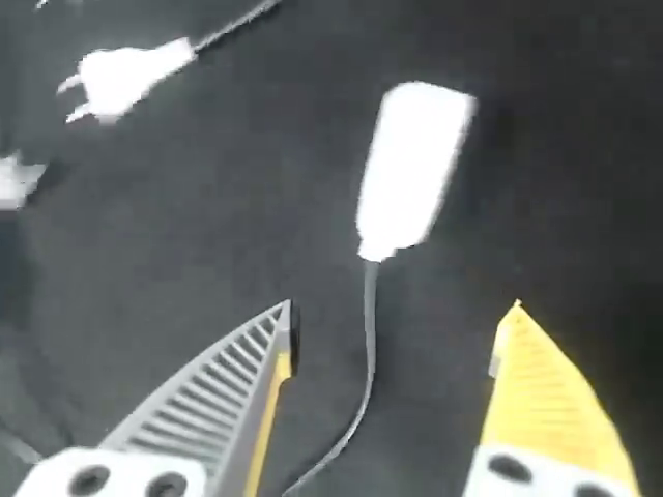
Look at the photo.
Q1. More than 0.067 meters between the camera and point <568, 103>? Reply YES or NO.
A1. YES

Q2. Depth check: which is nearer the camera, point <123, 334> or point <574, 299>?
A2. Point <574, 299>

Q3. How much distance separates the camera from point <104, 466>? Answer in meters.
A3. ~0.072 meters

